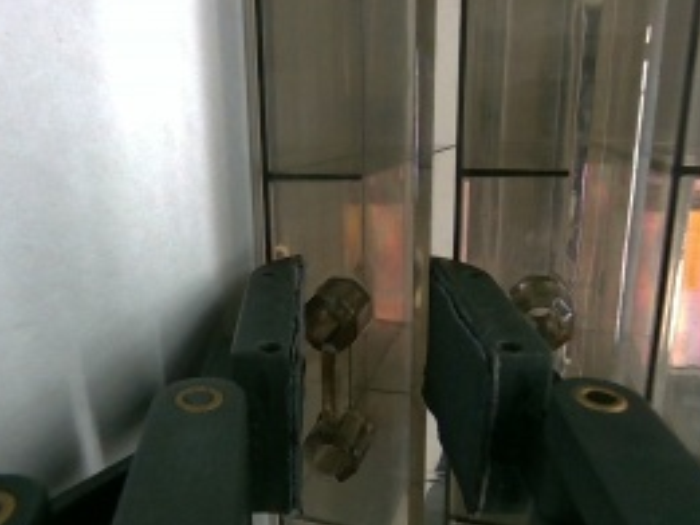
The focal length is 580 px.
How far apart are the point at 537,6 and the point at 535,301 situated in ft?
0.155

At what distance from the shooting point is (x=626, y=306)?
0.331 ft

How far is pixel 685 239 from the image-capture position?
0.316 feet

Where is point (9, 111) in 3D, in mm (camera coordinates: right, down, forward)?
(-34, -15, 56)

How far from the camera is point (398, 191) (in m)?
0.093

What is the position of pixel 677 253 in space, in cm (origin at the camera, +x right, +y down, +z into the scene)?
(5.3, -0.1, 9.7)

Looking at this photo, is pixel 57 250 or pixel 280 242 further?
pixel 280 242

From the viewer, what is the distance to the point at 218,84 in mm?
95

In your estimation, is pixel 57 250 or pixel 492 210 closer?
pixel 57 250

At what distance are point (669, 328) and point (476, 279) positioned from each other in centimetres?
3.6

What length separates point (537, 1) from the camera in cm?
9.5

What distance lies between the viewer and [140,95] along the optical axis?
7.6cm

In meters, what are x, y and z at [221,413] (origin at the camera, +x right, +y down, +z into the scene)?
(-0.014, 0.016, 0.061)

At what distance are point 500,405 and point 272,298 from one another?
0.034m

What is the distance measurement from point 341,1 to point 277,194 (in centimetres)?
3.2

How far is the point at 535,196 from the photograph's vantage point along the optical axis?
10.1 cm

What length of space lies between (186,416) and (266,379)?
0.013 m

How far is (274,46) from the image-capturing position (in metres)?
0.093

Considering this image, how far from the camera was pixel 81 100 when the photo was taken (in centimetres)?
6.6

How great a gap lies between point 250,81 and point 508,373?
60mm

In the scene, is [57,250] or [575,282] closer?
[57,250]
